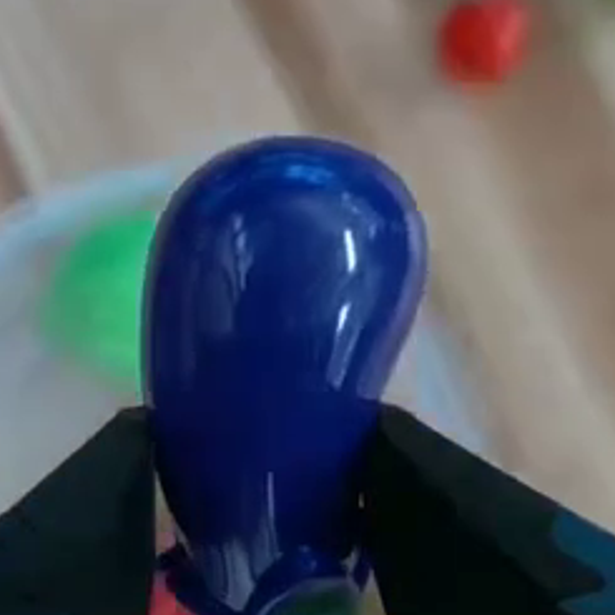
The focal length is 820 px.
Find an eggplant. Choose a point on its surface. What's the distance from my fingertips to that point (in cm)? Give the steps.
Where the fingertips would meet: at (267, 444), depth ≈ 10.9 cm
Eggplant: at (279, 340), depth ≈ 8.7 cm
Ahead = object depth − fingertip depth = 8.7 − 10.9 = -2.2 cm
Right of the fingertips ≈ -0.1 cm
Down from the fingertips ≈ -1.5 cm
Total distance = √(ahead² + right² + down²) = √((-2.2)² + (-0.1)² + (-1.5)²) = 2.7 cm
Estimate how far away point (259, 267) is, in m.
0.087
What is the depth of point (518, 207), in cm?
25.0
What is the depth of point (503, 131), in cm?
25.0
